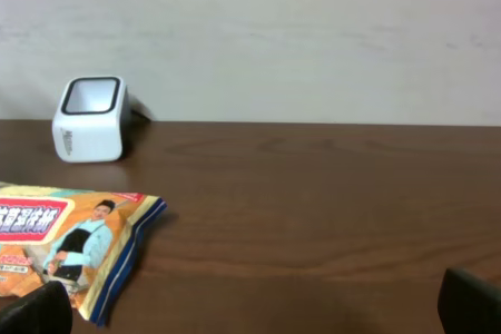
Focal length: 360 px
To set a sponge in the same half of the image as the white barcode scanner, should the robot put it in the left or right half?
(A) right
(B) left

B

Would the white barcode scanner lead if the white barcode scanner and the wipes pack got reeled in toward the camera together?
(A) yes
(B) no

B

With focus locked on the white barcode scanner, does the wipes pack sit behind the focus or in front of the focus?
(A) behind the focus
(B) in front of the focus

B

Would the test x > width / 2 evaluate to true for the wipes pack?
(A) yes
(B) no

B

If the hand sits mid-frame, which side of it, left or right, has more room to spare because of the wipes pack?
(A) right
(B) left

A

